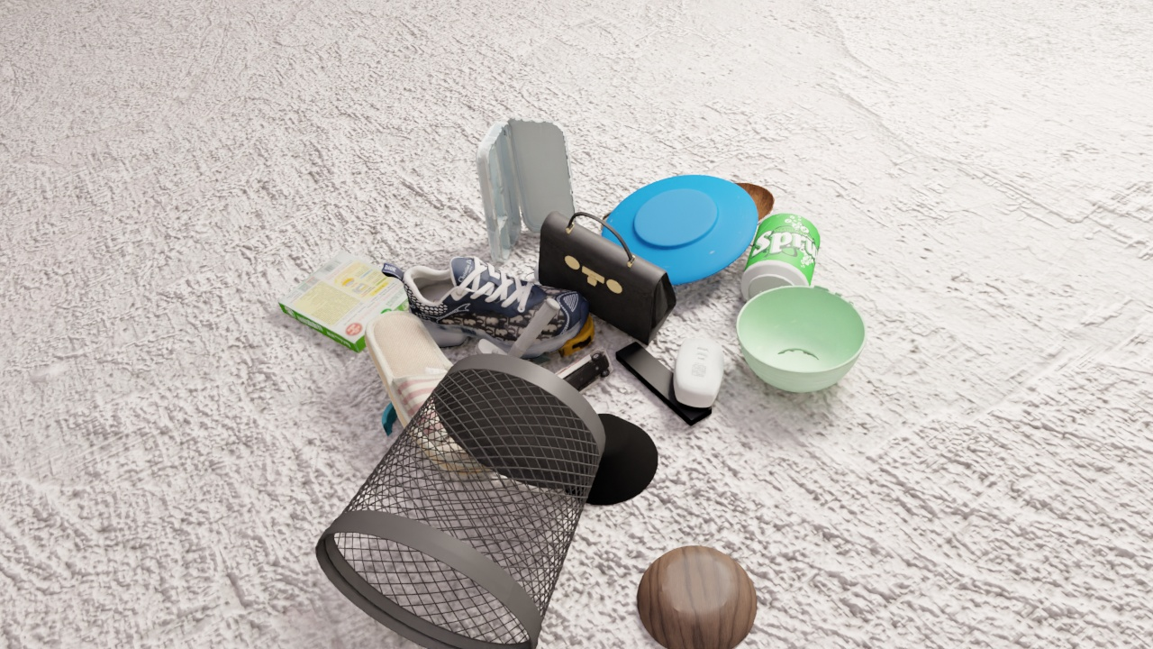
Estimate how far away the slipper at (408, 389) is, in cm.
101.2
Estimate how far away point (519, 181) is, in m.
1.134
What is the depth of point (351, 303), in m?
1.194
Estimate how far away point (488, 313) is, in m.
1.021
